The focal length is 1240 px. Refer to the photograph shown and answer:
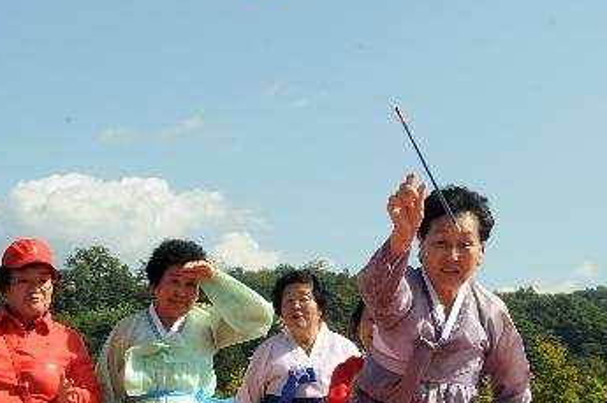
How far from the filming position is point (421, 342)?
4.68 m

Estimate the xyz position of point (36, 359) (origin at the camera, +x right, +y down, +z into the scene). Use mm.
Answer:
(-1295, 772, 6099)

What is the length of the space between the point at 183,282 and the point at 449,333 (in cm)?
204

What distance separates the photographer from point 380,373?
189 inches

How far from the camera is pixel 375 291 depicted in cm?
450

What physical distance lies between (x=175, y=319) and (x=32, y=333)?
0.71 m

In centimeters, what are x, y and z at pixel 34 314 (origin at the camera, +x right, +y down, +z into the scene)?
(-132, 56, 618)

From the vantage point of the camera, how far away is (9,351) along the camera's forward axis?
20.0 ft

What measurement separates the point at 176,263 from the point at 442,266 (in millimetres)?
2017

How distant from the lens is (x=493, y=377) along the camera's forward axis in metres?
4.96

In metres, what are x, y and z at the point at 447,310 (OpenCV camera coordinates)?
(0.56, 0.43, 4.83)

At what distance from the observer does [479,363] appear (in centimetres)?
485

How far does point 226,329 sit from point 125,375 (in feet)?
1.93

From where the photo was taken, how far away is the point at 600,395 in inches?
2815

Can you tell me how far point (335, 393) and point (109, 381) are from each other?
1167 mm

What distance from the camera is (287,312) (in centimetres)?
714

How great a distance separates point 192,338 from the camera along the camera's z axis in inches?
251

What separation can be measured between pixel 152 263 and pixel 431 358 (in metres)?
2.26
